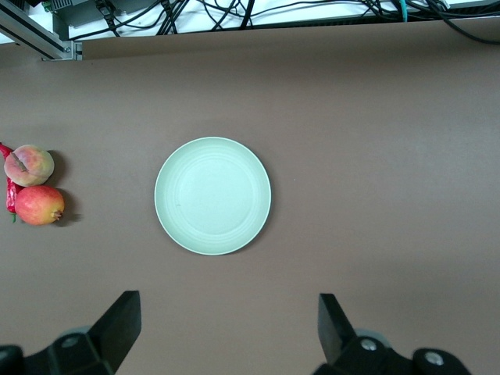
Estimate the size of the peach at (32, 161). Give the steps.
Actual size ~ 7.7 cm
Edges: (15, 182), (42, 149)
Size in the image = sqrt((42 - 15)**2 + (182 - 149)**2) = 43 px
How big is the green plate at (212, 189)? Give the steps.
Actual size ~ 22.7 cm
Edges: (212, 137), (212, 254)
Size in the image = 254 - 137 = 117 px
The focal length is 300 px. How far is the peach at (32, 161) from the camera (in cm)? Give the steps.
Depth = focal length * actual size / size in the image = 300 * 7.7 / 43 = 53.7 cm
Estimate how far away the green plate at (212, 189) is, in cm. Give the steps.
Depth = focal length * actual size / size in the image = 300 * 22.7 / 117 = 58.2 cm
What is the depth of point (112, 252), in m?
0.617
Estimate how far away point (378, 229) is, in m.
0.575
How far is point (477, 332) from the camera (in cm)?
55.6
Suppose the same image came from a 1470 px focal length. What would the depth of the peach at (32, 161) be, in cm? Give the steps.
Depth = focal length * actual size / size in the image = 1470 * 7.7 / 43 = 263.2 cm
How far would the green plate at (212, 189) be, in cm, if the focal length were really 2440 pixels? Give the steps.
Depth = focal length * actual size / size in the image = 2440 * 22.7 / 117 = 473.4 cm
